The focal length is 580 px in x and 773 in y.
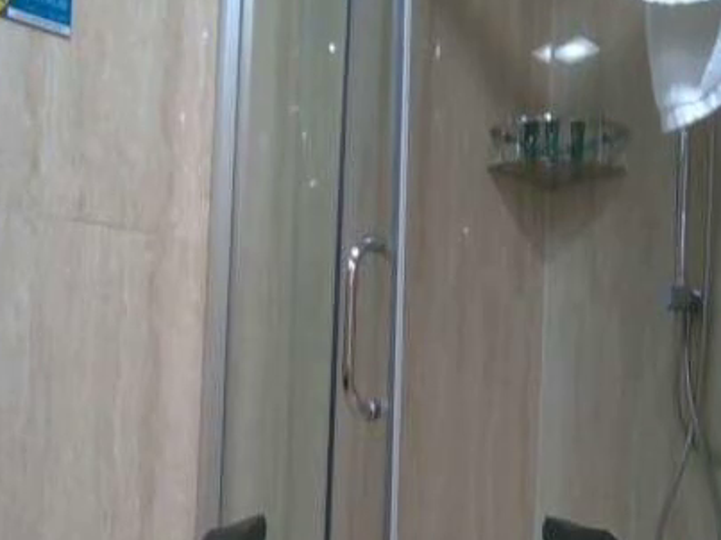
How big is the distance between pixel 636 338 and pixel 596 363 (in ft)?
0.338

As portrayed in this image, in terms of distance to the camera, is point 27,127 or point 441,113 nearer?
point 27,127

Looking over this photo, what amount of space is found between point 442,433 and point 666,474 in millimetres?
453

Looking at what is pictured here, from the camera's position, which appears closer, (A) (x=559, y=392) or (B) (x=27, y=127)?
(B) (x=27, y=127)

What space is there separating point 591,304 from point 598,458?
0.864 feet

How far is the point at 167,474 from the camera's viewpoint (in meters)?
0.929

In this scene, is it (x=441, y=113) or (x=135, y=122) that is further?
(x=441, y=113)

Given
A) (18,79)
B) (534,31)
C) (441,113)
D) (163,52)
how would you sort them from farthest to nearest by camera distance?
(534,31) > (441,113) > (163,52) > (18,79)

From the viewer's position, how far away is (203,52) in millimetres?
1008

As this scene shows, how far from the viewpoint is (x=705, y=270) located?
43.62 inches

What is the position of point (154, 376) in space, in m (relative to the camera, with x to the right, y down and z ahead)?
(-0.333, 0.130, 0.930)

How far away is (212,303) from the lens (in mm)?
975

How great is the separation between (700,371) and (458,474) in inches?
20.09

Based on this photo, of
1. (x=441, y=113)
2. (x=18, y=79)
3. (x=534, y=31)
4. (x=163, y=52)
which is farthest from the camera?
(x=534, y=31)

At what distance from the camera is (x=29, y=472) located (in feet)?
2.722

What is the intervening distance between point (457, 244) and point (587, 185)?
347mm

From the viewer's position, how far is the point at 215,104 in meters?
1.012

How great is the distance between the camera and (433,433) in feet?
4.047

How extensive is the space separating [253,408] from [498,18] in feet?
2.945

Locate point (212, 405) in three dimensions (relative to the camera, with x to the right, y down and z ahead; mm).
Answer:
(-249, 170, 959)

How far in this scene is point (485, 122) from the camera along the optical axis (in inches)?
53.38

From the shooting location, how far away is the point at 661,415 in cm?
114.5

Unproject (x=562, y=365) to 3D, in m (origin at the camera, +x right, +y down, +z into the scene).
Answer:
(0.483, 0.173, 1.368)
